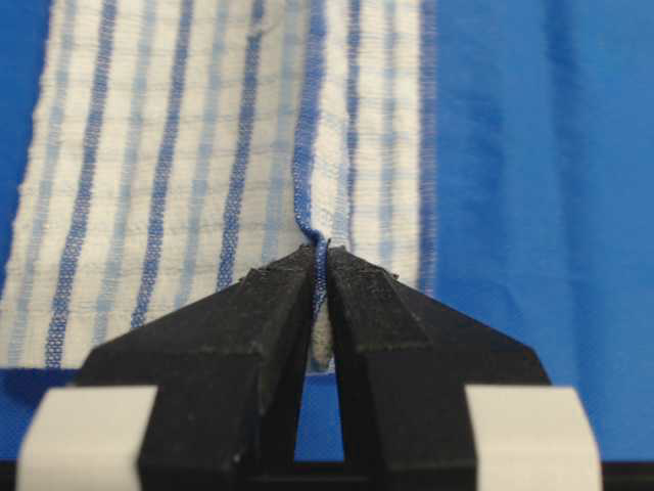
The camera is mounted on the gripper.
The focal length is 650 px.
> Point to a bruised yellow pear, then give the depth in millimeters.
Not found
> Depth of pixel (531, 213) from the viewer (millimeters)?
228
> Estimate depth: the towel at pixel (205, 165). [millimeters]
211
